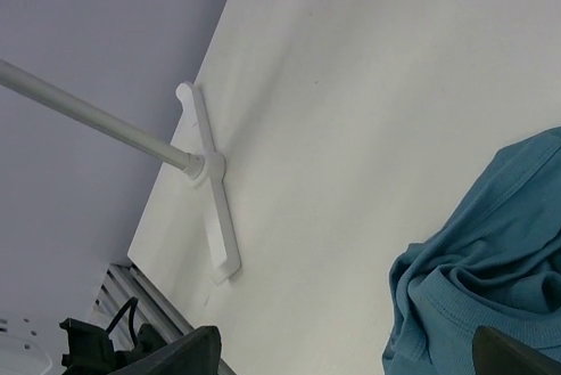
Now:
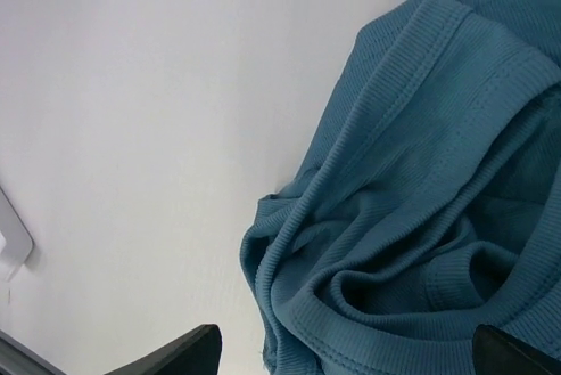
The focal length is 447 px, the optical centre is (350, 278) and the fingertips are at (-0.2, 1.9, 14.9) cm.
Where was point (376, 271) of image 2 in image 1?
[481, 278]
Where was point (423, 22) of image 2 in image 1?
[536, 145]
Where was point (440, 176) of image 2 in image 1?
[534, 235]
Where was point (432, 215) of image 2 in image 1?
[525, 257]
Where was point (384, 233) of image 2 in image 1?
[490, 260]
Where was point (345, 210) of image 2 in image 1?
[466, 251]
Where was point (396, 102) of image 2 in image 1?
[512, 187]
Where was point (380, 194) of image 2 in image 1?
[492, 243]
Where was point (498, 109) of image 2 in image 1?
out of view
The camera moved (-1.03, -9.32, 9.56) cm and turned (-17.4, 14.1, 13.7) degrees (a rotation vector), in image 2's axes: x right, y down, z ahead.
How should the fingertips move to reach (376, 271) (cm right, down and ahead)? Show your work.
Match in image 1: (481, 278)
Lens distortion: small
With the camera's turn undone = (481, 278) rotated by (17.4, -14.1, -13.7) degrees = (351, 122)
Parallax in y = 122 - 271 = -149 px
Pixels from centre = 122 - 278 = -156 px
Depth = (focal length * move down - pixels from centre * move ahead) / parallax = (447 * (-9.32) - (-156) * 9.56) / (-149) = (-4166.04 - (-1491.36)) / (-149) = -2674.68 / (-149) = 18.0 cm
Right of the camera = (x - centre x) * depth / focal length = (376 - 350) * 18.0 / 447 = 1.0 cm
Down from the camera = (y - centre y) * depth / focal length = (271 - 278) * 18.0 / 447 = -0.3 cm
Offset = (right, down, depth) - fingertips = (1.0, -0.3, 18.0) - (-0.2, 1.9, 14.9) = (1.2, -2.2, 3.1) cm
Is that point where the fingertips would close? no
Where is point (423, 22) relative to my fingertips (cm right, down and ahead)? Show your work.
Match in image 1: (536, 145)
Lens distortion: small
With the camera's turn undone = (536, 145) rotated by (17.4, -14.1, -13.7) degrees = (380, -41)
Parallax in y = -41 - 22 = -63 px
Pixels from centre = -41 - 278 = -319 px
Depth = (focal length * move down - pixels from centre * move ahead) / parallax = (447 * (-9.32) - (-319) * 9.56) / (-63) = (-4166.04 - (-3049.64)) / (-63) = -1116.4 / (-63) = 17.7 cm
Right of the camera = (x - centre x) * depth / focal length = (423 - 350) * 17.7 / 447 = 2.9 cm
Down from the camera = (y - centre y) * depth / focal length = (22 - 278) * 17.7 / 447 = -10.1 cm
Offset = (right, down, depth) - fingertips = (2.9, -10.1, 17.7) - (-0.2, 1.9, 14.9) = (3.1, -12.0, 2.8) cm
Is that point where the fingertips would close? no
